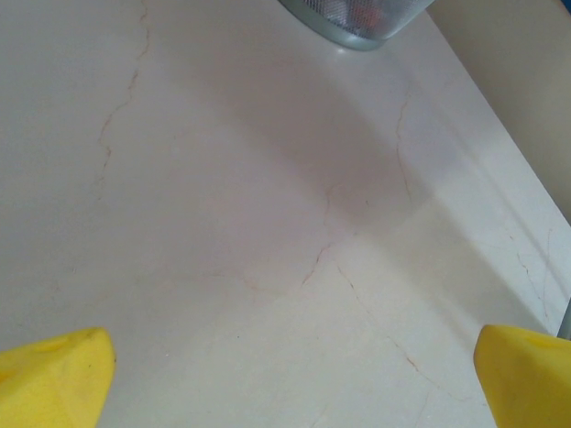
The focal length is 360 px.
<question>What's the depth of point 199,339 in this frame?
(A) 20.0 cm (B) 34.4 cm</question>
<answer>A</answer>
<question>Estimate the distance that separates point 463,398 and point 468,353.
(A) 3.9 cm (B) 17.0 cm (C) 8.2 cm</question>
<answer>A</answer>
<question>How far is point 242,203 from point 159,405?
(A) 18.2 cm (B) 6.3 cm (C) 9.0 cm (D) 12.8 cm</question>
<answer>D</answer>
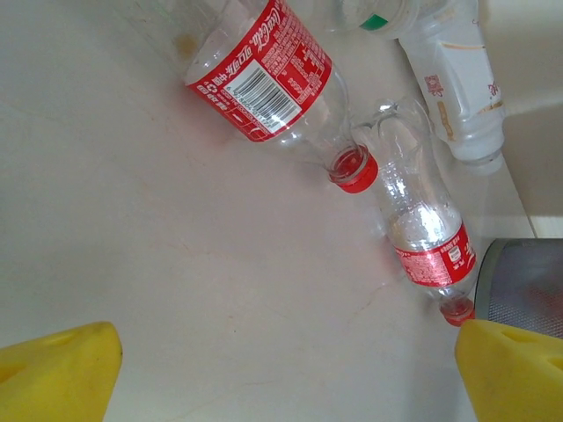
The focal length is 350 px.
<question>What's the depth of point 150,139 in this frame?
(A) 32.8 cm (B) 60.9 cm (C) 17.6 cm</question>
<answer>C</answer>
<question>Estimate the distance that separates point 412,359 and point 74,119.
(A) 61.7 cm (B) 36.0 cm (C) 105.6 cm</question>
<answer>B</answer>
<question>How far is point 435,349 from point 318,291?
(A) 22.0 cm (B) 34.6 cm</question>
<answer>A</answer>
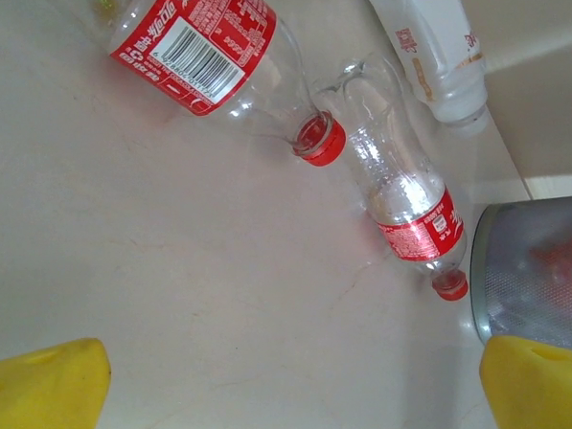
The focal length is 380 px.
<question>What's the depth of point 281,103 in this frame?
(A) 33.6 cm (B) 18.8 cm</question>
<answer>B</answer>
<question>Estimate the distance that separates point 556,97 and point 134,214.
(A) 119.8 cm (B) 509.8 cm (C) 247.2 cm (D) 58.1 cm</question>
<answer>D</answer>
<question>How far is point 281,103 from point 283,259?
(A) 10.6 cm (B) 37.1 cm (C) 19.8 cm</question>
<answer>A</answer>
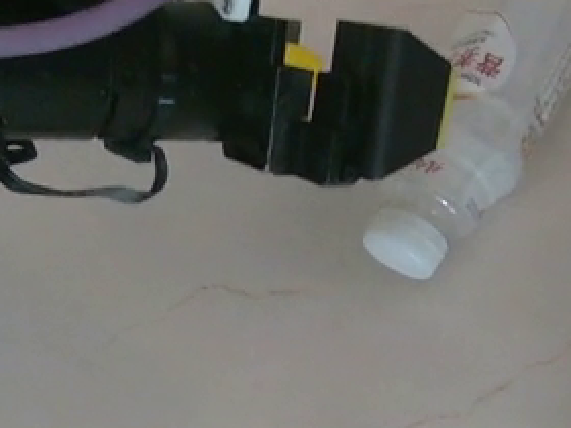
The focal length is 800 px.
<question>What's the depth of point 278,51 in this frame?
(A) 32.1 cm (B) 17.6 cm</question>
<answer>A</answer>
<question>Estimate the distance that separates point 278,51 and point 386,51.
(A) 17.3 cm (B) 4.2 cm (C) 8.5 cm</question>
<answer>B</answer>
<question>How far is point 54,341 from point 37,412?
(A) 3.1 cm (B) 4.7 cm</question>
<answer>B</answer>
